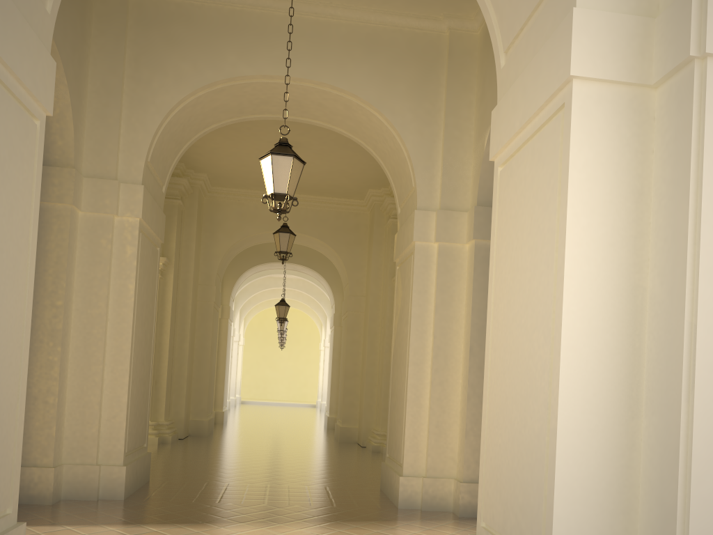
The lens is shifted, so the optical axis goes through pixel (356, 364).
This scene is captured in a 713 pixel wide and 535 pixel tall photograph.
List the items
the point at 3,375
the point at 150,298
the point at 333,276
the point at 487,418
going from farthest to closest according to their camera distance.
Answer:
1. the point at 333,276
2. the point at 150,298
3. the point at 487,418
4. the point at 3,375

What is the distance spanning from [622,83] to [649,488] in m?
2.49

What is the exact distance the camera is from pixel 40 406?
7.22 meters

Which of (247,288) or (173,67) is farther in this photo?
(247,288)

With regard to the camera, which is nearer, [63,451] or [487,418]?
[487,418]

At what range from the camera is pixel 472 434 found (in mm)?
7849

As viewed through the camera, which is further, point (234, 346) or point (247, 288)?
point (234, 346)

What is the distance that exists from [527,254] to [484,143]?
4.00 metres

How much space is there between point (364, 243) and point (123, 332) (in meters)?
10.0

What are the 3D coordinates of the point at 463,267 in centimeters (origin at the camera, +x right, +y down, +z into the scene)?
(144, -131, 819)

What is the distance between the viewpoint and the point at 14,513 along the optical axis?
15.0 feet

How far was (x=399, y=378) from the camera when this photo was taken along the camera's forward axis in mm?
8781

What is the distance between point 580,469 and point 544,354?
76 centimetres

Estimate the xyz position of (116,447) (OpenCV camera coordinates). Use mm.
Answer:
(-3028, 1044, 7696)

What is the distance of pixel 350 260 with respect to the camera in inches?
657

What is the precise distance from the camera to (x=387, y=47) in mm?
8244

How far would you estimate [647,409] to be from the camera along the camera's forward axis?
3722mm

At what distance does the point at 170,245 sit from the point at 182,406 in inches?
154

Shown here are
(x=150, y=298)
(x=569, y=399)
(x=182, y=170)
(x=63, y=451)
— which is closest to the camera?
(x=569, y=399)

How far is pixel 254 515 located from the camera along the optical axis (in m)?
7.22

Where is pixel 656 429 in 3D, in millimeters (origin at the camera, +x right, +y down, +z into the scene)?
(1779, 383, 3619)

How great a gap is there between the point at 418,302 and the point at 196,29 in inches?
181

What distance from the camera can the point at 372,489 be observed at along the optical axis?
9435mm
